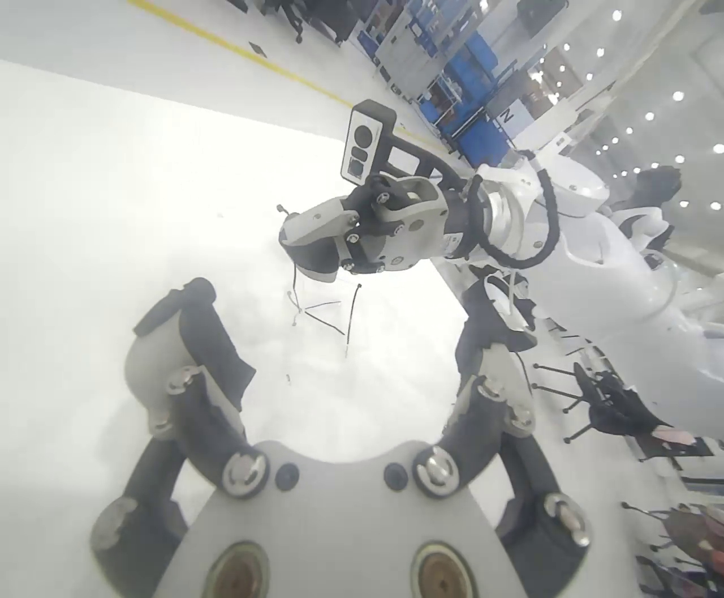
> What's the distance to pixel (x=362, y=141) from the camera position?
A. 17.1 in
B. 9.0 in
B
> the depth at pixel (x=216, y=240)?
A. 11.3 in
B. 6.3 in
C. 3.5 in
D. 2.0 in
A
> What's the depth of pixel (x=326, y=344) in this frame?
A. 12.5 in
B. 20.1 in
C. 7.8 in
A
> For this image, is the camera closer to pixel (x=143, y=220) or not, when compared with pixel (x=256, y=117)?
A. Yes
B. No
A
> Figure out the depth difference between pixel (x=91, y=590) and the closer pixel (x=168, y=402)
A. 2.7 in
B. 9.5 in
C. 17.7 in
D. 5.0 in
A
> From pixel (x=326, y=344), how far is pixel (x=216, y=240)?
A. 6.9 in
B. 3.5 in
A
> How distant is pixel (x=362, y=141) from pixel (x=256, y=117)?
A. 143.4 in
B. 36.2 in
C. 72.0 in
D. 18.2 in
C
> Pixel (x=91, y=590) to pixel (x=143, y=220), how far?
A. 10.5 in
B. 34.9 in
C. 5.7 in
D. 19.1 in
A
